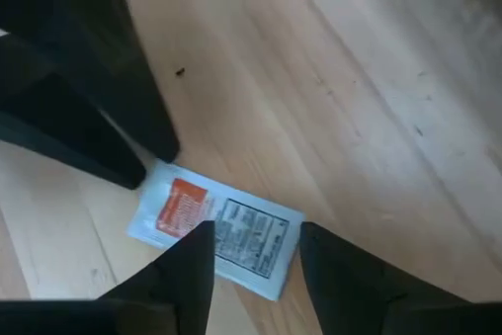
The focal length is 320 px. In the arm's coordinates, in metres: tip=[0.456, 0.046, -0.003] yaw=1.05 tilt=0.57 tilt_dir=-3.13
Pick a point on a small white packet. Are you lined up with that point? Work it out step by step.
Small white packet: pixel (184, 199)
Spot straight below the gripper: (261, 231)
Error right in the picture ≈ -0.030 m
Error up in the picture ≈ 0.012 m
Picture right, in the arm's axes = (cos(yaw), sin(yaw)) = (cos(1.05), sin(1.05)) = (0.498, 0.867)
Picture up, in the arm's axes = (-sin(yaw), cos(yaw)) = (-0.867, 0.498)
Move = error right · picture right + error up · picture up = -0.030 · (0.498, 0.867) + 0.012 · (-0.867, 0.498) = (-0.025, -0.020) m
Target = tip + move = (0.456, 0.046) + (-0.025, -0.020) = (0.431, 0.026) m
Length of the move = √((-0.025)² + (-0.020)²) = 0.032 m
Lined up (within 0.02 m)? 0.032 ≥ 0.02, so no
